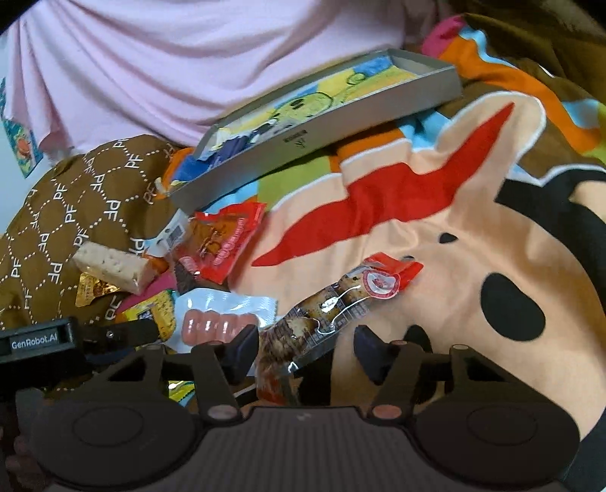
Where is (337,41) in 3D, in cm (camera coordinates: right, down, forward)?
(5.6, -38.6, 37.3)

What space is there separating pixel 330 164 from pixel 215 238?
0.135 m

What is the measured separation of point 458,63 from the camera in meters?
0.219

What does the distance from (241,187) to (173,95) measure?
12.23 inches

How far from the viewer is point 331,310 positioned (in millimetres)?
139

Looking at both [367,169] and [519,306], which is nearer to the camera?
[519,306]

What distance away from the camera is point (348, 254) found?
206mm

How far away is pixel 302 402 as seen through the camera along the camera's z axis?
0.156 m

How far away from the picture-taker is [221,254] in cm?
24.4

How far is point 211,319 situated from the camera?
210 mm

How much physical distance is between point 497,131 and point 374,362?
0.202 m

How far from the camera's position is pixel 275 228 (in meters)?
0.246

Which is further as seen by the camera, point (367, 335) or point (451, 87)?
point (451, 87)

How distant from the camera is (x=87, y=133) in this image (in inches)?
16.45

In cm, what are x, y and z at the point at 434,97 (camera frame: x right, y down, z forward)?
(12.7, -16.2, 21.8)

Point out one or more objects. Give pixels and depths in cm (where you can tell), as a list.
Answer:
- bed blanket (474,235): 16.0 cm
- long clear-wrapped brown cake snack (333,314)

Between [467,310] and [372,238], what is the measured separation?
92mm

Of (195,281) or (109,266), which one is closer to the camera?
(195,281)
